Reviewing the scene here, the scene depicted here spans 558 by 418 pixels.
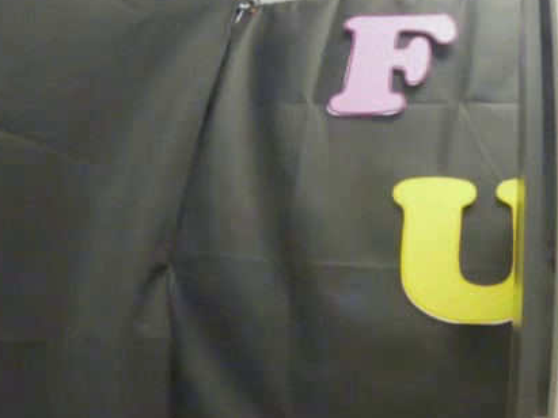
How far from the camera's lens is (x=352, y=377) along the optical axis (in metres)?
0.825

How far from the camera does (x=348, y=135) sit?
974 millimetres

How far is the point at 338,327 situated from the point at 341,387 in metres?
0.145

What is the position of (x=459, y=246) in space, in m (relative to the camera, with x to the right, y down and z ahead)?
(0.346, 0.083, 0.779)

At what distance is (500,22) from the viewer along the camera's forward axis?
896 mm

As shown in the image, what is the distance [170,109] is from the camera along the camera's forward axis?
1.066 meters

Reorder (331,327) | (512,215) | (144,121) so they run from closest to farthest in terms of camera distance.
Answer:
(512,215) < (331,327) < (144,121)

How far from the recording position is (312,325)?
887mm

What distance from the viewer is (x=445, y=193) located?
81.4 cm

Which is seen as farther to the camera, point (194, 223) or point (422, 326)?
point (194, 223)

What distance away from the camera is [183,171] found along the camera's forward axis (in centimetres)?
109.9

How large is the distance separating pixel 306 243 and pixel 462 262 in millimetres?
337

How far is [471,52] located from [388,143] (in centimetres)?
33.2

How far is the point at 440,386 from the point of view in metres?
0.731

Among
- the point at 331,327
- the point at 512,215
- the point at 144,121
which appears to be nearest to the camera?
the point at 512,215

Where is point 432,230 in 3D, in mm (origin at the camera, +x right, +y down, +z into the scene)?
(299, 47, 808)

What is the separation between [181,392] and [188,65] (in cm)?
91.5

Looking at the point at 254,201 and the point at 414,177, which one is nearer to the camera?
the point at 414,177

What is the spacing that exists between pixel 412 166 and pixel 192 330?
665 mm

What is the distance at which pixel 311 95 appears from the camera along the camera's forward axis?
1.055 metres

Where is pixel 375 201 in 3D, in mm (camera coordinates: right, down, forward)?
(202, -18, 892)

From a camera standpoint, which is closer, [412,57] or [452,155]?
[452,155]

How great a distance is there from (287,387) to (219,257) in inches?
14.17
